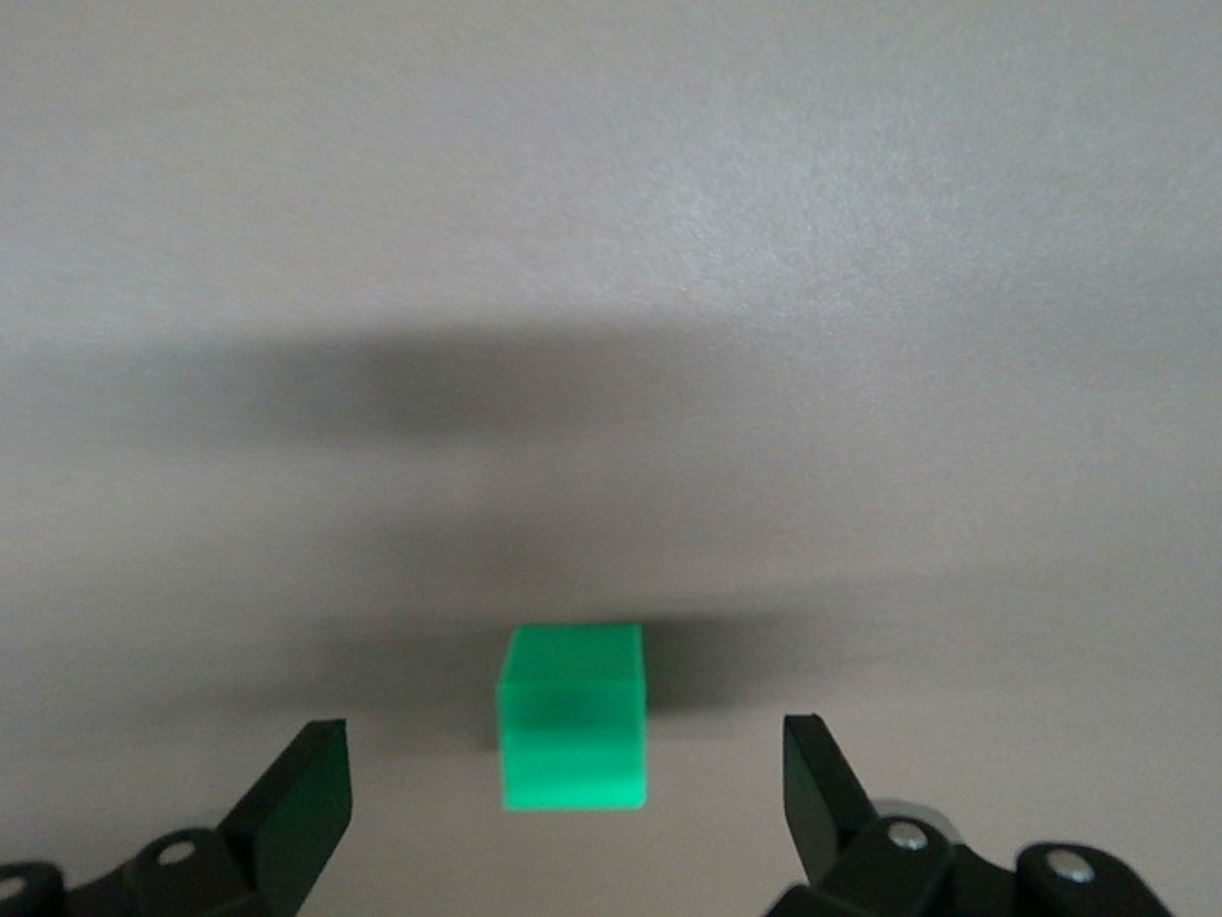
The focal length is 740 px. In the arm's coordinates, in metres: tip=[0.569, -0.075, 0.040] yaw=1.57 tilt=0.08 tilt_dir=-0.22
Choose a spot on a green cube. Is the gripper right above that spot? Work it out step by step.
Green cube: pixel (571, 717)
Spot straight below the gripper: (570, 707)
Offset right in the picture: about 0.000 m
Offset up in the picture: about -0.002 m
Picture right, in the arm's axes = (cos(yaw), sin(yaw)) = (cos(1.57), sin(1.57)) = (0.001, 1.000)
Picture up, in the arm's axes = (-sin(yaw), cos(yaw)) = (-1.000, 0.001)
Move = offset right * picture right + offset up * picture up = 0.000 * (0.001, 1.000) + (-0.002) * (-1.000, 0.001) = (0.002, 0.000) m
Target = tip + move = (0.569, -0.075) + (0.002, 0.000) = (0.571, -0.075) m
Length of the move = sqrt(0.002^2 + 0.000^2) = 0.002 m
Lined up (within 0.02 m)? 0.002 < 0.02, so yes
